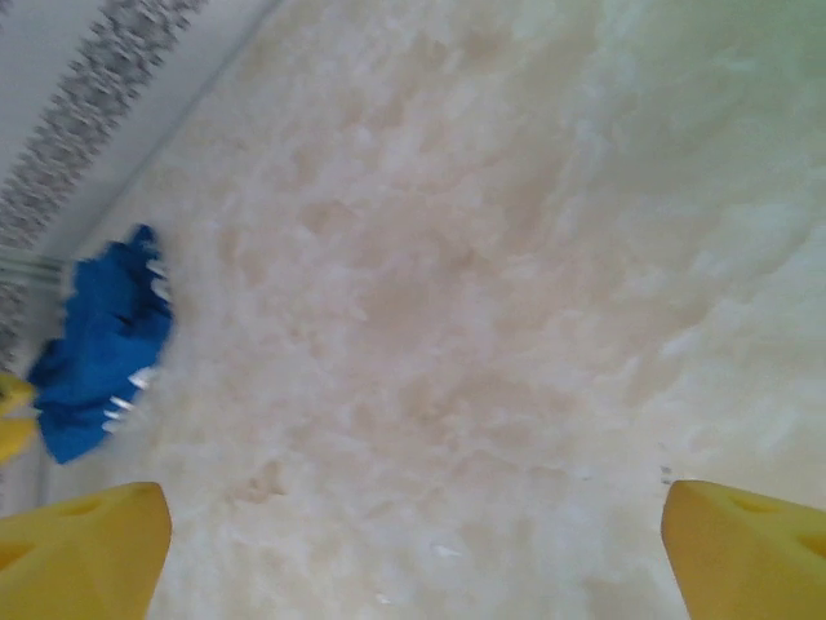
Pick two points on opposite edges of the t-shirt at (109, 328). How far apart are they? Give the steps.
True span ≈ 27.6 cm
Endpoints: (55, 458), (152, 229)
Apparent span = √((152 - 55)² + (458 - 229)²) = 249 px
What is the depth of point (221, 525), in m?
0.391
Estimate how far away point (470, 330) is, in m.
0.270
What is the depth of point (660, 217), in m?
0.216
